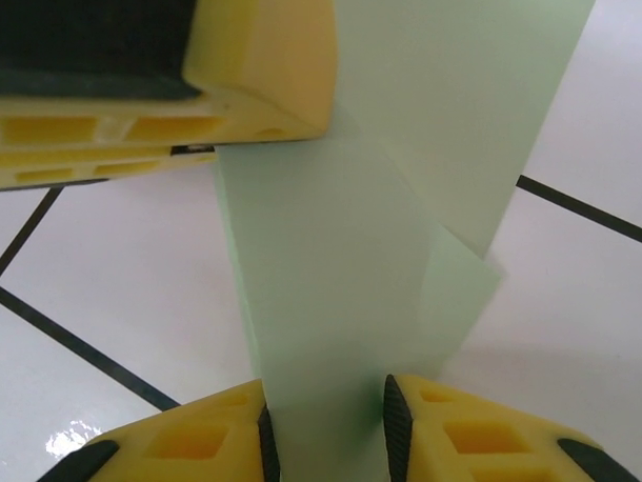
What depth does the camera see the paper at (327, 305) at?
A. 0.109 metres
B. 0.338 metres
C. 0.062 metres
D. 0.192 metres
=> A
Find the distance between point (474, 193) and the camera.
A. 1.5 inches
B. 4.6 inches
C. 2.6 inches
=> B
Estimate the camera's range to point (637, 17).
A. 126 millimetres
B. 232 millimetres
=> A
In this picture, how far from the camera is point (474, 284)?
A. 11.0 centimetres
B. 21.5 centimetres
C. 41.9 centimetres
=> A
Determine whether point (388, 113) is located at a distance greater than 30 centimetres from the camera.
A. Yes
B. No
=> B
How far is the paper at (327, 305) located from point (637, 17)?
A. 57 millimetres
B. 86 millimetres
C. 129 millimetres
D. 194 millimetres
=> C
